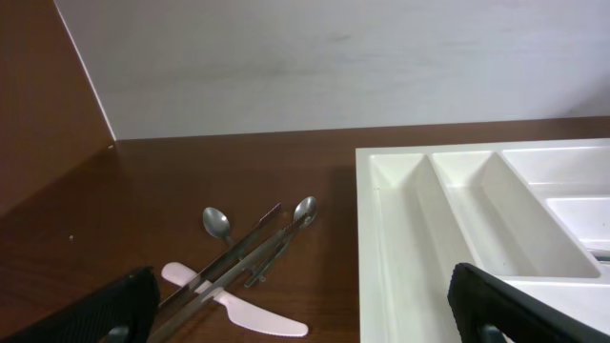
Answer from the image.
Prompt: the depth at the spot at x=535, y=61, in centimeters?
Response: Around 52 cm

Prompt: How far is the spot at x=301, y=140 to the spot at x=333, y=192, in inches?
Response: Around 7 in

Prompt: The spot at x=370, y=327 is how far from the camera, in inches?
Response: Around 8 in

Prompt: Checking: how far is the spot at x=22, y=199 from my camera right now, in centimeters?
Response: Around 50 cm

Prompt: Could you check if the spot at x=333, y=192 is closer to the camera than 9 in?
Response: No

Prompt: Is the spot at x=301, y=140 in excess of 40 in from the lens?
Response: No

